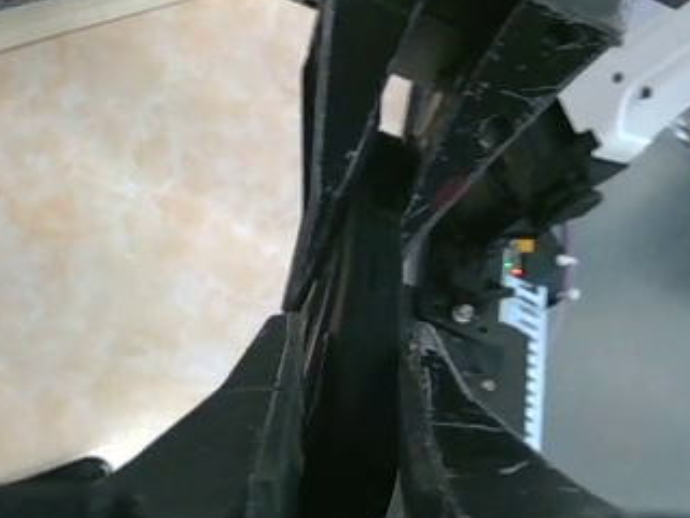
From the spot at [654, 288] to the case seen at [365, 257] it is 61.7 cm.
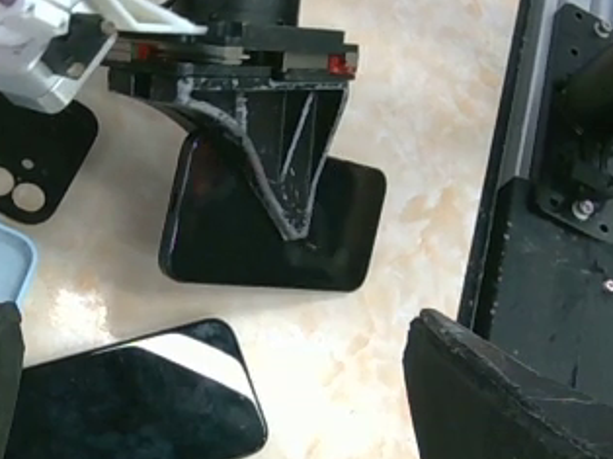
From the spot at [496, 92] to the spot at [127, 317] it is 32.3 cm.
